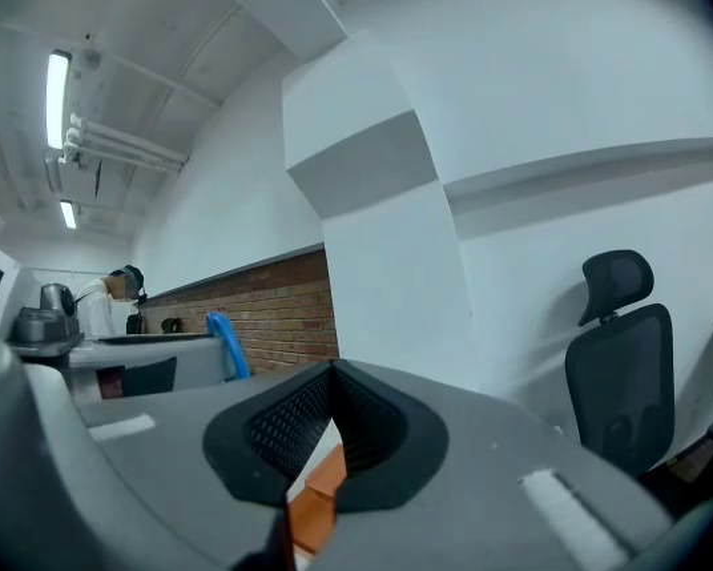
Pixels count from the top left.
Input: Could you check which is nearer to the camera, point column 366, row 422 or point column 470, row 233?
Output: point column 366, row 422
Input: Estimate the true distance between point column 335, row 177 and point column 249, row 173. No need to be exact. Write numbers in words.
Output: seventy-three centimetres
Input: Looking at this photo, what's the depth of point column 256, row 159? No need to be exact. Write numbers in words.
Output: ninety centimetres
